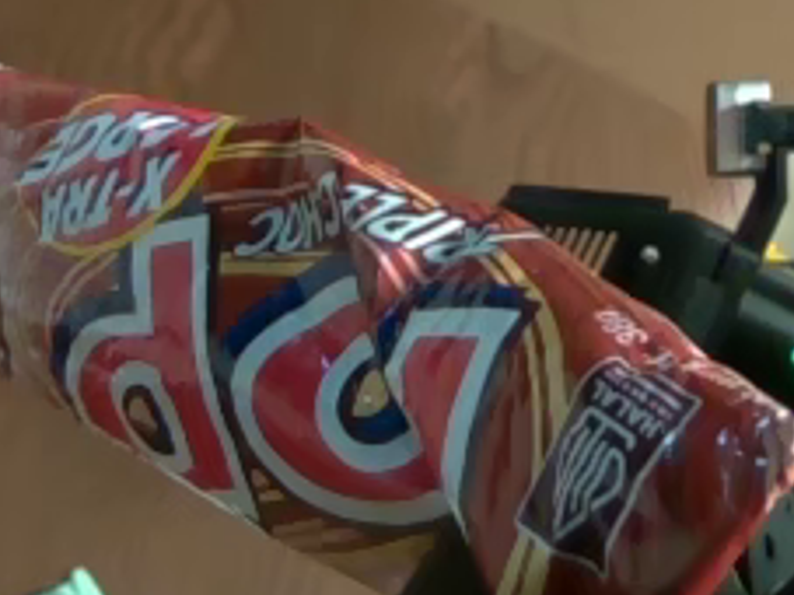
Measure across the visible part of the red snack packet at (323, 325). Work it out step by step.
True span ~ 3.2 cm
Edge pixels: (237, 512), (395, 173)
Apparent span = sqrt((395 - 237)**2 + (512 - 173)**2) = 374 px
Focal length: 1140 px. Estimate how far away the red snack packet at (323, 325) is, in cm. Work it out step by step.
Distance from the camera = focal length * true span / apparent span = 1140 * 3.2 / 374 = 9.8 cm
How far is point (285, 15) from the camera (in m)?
0.850
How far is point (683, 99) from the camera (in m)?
1.045
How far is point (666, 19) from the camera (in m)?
1.005
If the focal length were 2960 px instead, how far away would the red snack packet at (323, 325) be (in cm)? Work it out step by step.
Distance from the camera = focal length * true span / apparent span = 2960 * 3.2 / 374 = 25.3 cm
